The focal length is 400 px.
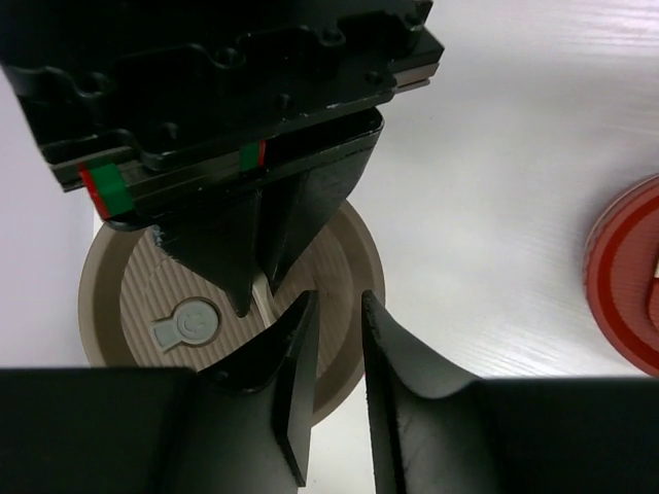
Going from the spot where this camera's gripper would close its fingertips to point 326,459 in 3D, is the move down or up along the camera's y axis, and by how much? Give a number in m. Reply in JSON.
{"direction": "down", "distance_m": 0.196}

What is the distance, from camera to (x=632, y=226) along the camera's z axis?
20.1 centimetres

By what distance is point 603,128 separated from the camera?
9.78 inches

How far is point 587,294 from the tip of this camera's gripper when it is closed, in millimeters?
154

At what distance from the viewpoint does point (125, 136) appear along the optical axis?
0.195 feet

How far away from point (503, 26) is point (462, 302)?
0.20 metres

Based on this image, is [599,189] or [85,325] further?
[599,189]

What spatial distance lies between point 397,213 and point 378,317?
8.66 inches

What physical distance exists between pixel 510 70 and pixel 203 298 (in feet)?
0.81

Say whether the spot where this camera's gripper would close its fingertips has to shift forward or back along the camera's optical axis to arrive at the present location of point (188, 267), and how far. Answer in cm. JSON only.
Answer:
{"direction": "back", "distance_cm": 5.4}

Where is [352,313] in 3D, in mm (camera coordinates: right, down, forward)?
(8, 28, 170)

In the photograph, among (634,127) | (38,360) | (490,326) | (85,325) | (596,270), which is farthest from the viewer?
(38,360)

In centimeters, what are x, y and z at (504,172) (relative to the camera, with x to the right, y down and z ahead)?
(11.9, -5.3, 28.1)

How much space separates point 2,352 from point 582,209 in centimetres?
65.1

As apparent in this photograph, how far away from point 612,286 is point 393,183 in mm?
165

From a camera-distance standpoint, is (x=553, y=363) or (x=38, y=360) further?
(x=38, y=360)

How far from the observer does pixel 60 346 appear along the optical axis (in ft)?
1.86

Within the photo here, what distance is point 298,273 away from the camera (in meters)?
0.16

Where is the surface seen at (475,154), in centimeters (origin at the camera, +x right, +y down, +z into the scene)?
(10.1, -6.7, 28.8)

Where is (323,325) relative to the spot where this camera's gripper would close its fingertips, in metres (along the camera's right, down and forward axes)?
(-0.005, 0.013, 0.016)

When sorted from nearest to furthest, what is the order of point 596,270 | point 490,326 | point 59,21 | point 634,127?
1. point 59,21
2. point 596,270
3. point 634,127
4. point 490,326

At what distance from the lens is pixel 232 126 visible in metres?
0.07

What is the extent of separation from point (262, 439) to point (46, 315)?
0.61 meters

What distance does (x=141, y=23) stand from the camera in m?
0.06

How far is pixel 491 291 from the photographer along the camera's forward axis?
0.30m

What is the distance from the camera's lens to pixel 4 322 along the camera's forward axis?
49.5cm

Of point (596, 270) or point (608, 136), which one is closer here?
point (596, 270)
